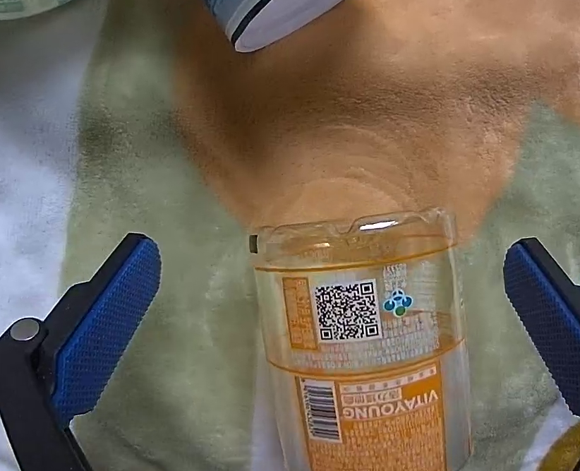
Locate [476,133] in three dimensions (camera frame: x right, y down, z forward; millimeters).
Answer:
(69, -36, 148)

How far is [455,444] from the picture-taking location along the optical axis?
104mm

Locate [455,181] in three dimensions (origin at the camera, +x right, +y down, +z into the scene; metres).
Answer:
(0.060, -0.018, 0.150)

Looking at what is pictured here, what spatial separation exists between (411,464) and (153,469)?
0.359ft

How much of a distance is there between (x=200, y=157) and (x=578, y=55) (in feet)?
0.523

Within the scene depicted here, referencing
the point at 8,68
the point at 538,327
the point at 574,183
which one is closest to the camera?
the point at 538,327

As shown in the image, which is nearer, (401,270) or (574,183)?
(401,270)

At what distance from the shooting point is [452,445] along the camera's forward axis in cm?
10.4

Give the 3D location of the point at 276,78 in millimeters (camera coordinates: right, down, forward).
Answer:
(-5, -52, 139)

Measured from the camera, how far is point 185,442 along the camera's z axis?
151 mm

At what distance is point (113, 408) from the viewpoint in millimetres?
146

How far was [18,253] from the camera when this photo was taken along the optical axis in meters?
0.135

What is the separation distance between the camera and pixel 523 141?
0.488ft

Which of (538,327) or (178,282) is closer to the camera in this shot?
(538,327)

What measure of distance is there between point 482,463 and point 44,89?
236 millimetres

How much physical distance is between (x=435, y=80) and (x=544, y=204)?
0.222ft

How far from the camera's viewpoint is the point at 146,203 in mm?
140

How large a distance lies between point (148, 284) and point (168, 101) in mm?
61

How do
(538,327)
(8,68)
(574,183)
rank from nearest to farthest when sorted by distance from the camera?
(538,327), (8,68), (574,183)

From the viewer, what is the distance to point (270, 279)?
0.108 m

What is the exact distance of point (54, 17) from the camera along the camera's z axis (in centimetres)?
12.6

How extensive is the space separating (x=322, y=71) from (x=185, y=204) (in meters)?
0.065

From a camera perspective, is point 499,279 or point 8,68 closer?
point 8,68
